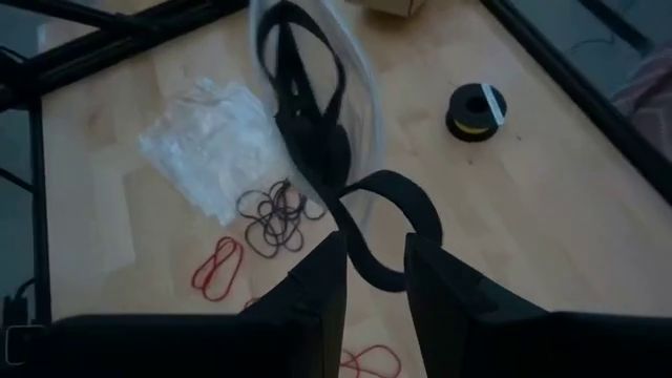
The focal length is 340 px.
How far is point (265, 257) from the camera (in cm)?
41.3
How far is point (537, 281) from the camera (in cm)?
36.2
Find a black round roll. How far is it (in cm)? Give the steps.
Pixel: (477, 110)
Edges: (476, 84), (476, 141)
Span in the image = 141 - 84 = 57 px
Physical span ≈ 7.1 cm
Distance = focal length × physical span / span in the image = 340 × 7.1 / 57 = 42.4 cm
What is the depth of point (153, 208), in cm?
45.9
